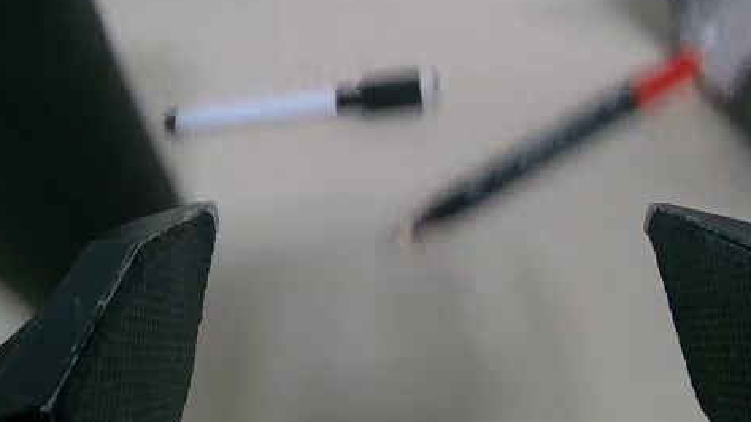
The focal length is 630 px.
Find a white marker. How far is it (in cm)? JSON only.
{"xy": [408, 88], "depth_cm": 23.7}
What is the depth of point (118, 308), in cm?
6.7
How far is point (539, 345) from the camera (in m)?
0.169
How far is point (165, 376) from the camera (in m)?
0.079
